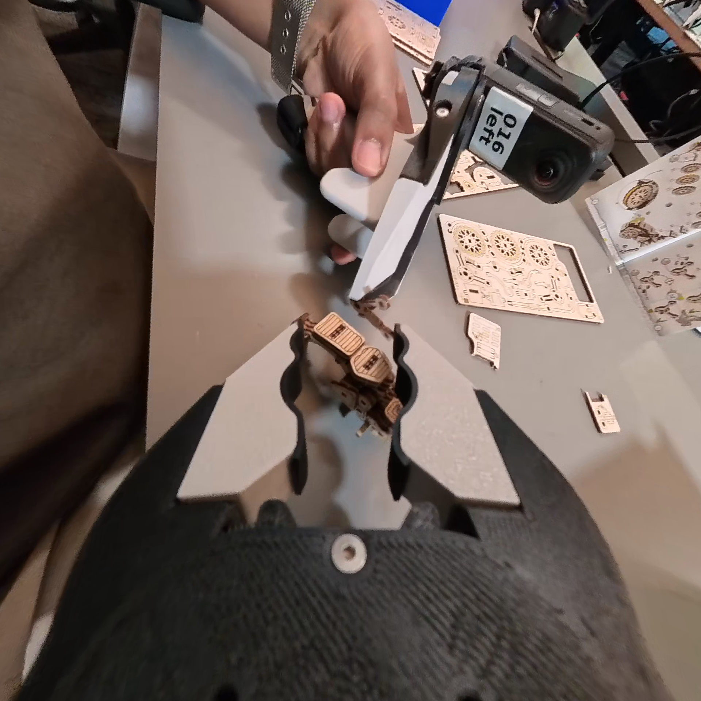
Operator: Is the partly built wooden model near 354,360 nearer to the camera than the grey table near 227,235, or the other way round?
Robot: The partly built wooden model
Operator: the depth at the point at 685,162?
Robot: Approximately 28.2 centimetres
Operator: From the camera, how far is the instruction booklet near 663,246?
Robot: Approximately 30.0 centimetres
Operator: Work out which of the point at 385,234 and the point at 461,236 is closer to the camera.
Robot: The point at 385,234
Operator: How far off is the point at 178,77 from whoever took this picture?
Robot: Approximately 21.9 centimetres
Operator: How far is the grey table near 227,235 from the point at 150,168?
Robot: Approximately 8.7 centimetres
